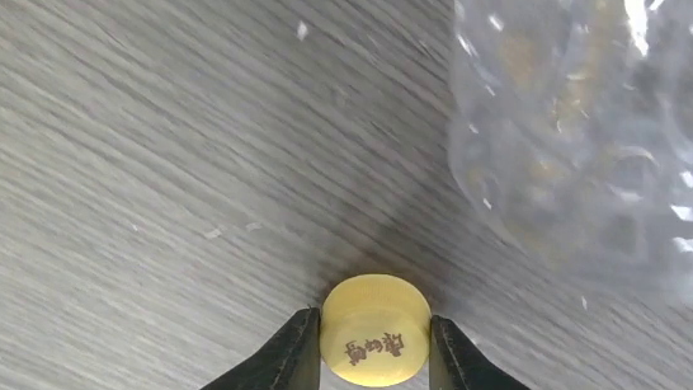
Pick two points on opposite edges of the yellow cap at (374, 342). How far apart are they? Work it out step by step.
Physical size: about 2.9 cm
Edge pixels: (373, 387), (377, 275)
Size in the image = sqrt((377 - 373)^2 + (387 - 275)^2) = 112 px
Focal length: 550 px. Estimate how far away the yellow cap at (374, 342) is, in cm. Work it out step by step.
Depth = focal length * physical size / size in the image = 550 * 2.9 / 112 = 14.2 cm
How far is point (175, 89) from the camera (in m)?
0.120
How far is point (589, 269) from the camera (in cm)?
14.4
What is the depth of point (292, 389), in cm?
10.3
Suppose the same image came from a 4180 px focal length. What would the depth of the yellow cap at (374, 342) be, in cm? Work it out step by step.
Depth = focal length * physical size / size in the image = 4180 * 2.9 / 112 = 108.2 cm
